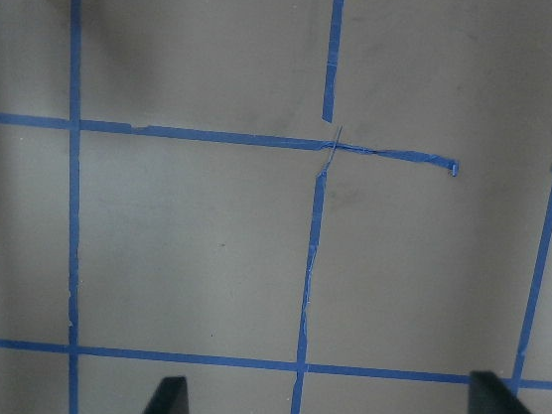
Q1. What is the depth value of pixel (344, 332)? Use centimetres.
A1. Approximately 48.7 centimetres.

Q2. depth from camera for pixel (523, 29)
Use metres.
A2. Around 0.431 metres.

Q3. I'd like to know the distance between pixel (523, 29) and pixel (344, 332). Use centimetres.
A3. My estimate is 34.7 centimetres.

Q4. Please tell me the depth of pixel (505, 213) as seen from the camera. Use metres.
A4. 0.462 metres, roughly.

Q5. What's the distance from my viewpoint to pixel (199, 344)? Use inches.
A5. 19.4 inches, roughly.

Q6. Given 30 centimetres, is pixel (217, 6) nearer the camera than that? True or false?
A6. False.

